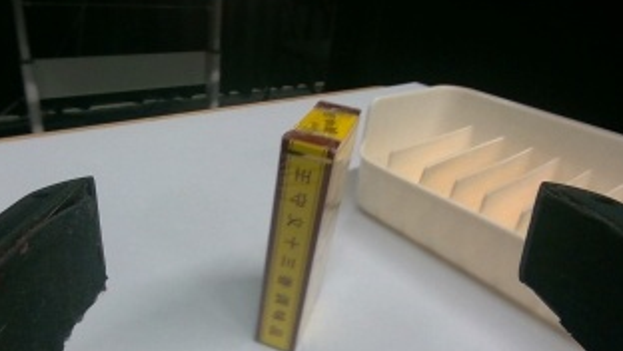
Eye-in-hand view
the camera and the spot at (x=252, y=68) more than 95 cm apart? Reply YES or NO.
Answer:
YES
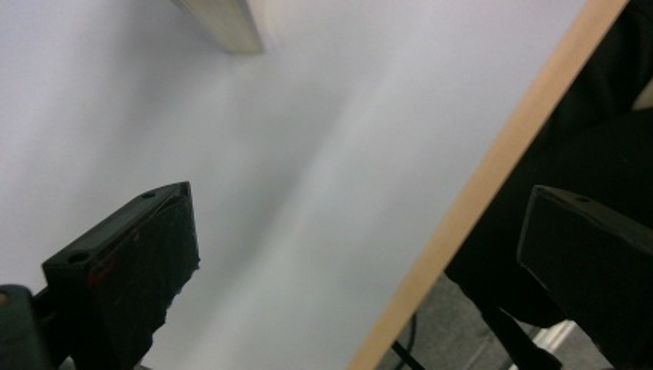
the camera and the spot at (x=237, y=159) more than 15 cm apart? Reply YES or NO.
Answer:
YES
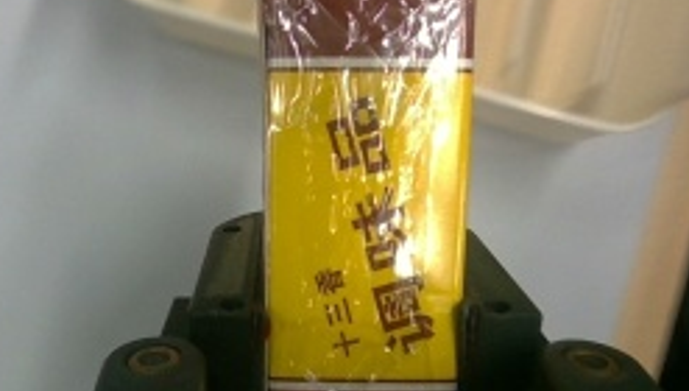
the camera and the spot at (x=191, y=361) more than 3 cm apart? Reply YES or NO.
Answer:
YES
